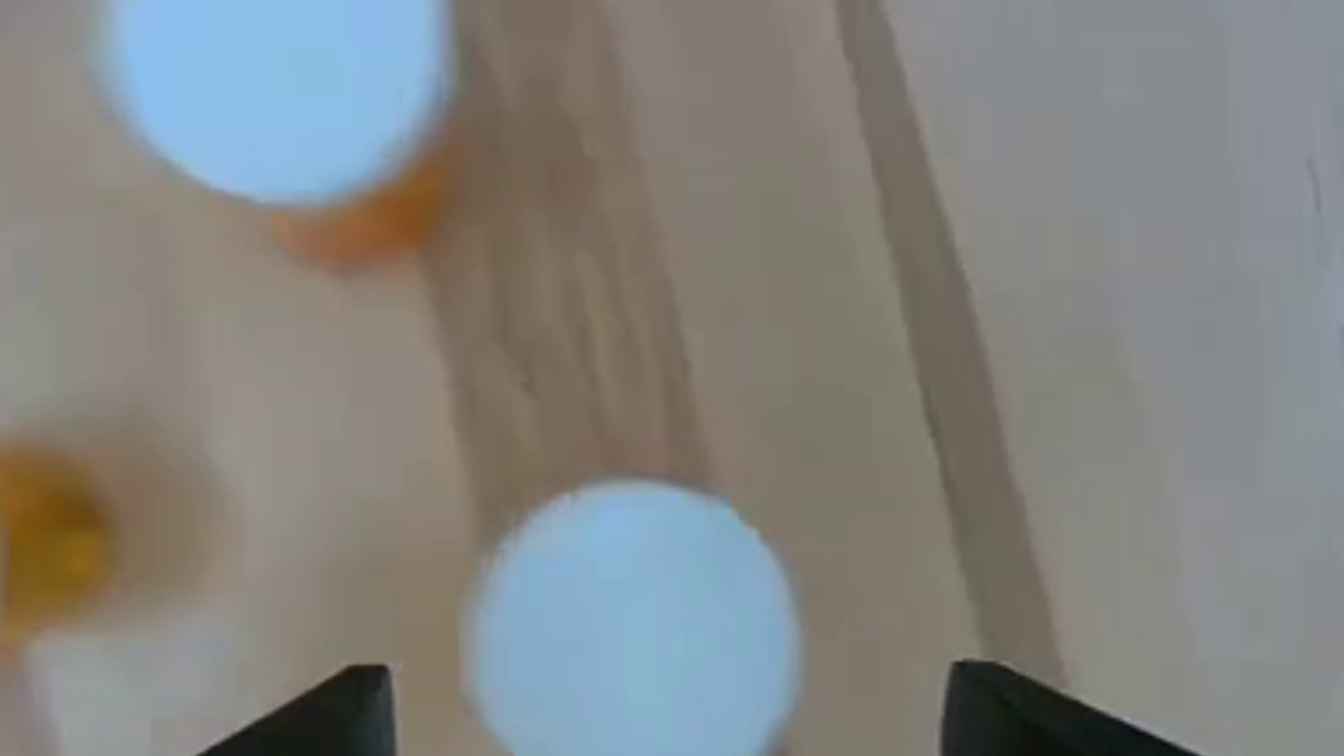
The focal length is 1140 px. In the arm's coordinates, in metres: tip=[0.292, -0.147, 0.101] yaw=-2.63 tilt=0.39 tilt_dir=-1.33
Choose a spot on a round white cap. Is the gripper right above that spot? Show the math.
Round white cap: at (628, 624)
Going straight down, the gripper lands at: (621, 668)
Error right in the picture ≈ 0.001 m
Error up in the picture ≈ 0.005 m
Picture right, in the arm's axes = (cos(yaw), sin(yaw)) = (cos(-2.63), sin(-2.63)) = (-0.872, -0.490)
Picture up, in the arm's axes = (-sin(yaw), cos(yaw)) = (0.490, -0.872)
Move = error right × picture right + error up × picture up = 0.001 × (-0.872, -0.490) + 0.005 × (0.490, -0.872) = (0.002, -0.005) m
Goal = tip + move = (0.292, -0.147) + (0.002, -0.005) = (0.294, -0.152) m
Distance to move = √(0.002² + (-0.005)²) = 0.005 m
Lined up (within 0.02 m)? 0.005 < 0.02, so yes
